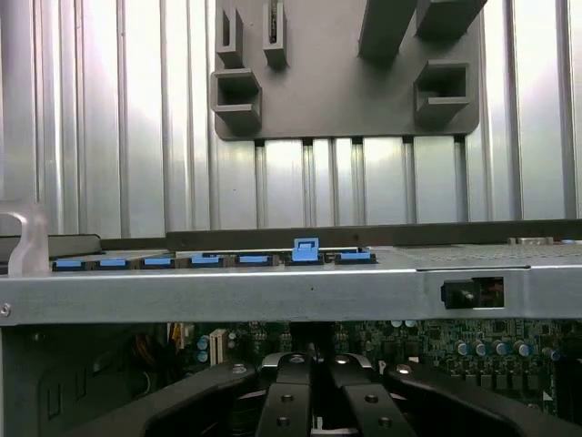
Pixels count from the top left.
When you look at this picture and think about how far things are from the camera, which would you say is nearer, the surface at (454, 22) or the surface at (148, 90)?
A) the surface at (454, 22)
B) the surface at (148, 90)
A
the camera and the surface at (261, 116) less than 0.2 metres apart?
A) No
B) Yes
A
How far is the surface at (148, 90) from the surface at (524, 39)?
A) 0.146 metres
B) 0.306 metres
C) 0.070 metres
B
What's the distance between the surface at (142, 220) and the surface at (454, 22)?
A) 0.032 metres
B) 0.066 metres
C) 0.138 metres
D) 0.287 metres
D
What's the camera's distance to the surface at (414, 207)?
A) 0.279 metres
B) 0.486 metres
A
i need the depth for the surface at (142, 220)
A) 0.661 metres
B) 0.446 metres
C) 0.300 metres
C
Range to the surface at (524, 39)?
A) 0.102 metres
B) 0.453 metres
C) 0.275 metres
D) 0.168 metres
C
